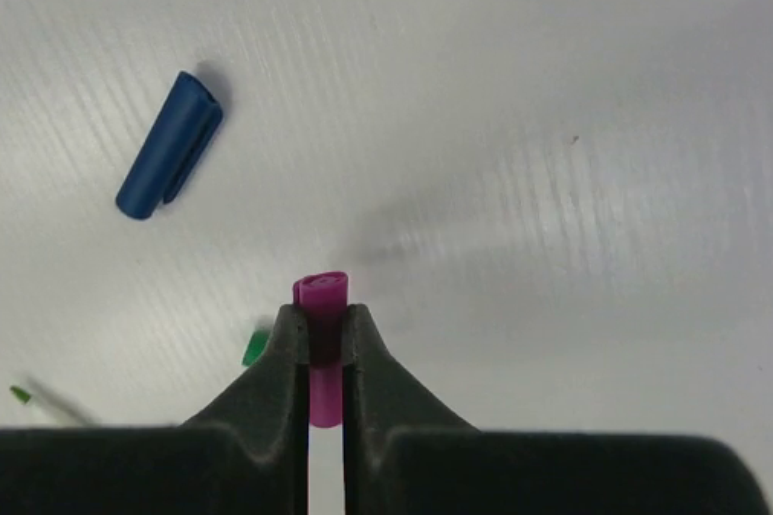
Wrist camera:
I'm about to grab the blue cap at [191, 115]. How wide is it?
~0.5 inches

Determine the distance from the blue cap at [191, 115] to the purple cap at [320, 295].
~2.3 inches

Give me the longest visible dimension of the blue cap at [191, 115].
~1.6 inches

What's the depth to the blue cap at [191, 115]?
~6.0 inches

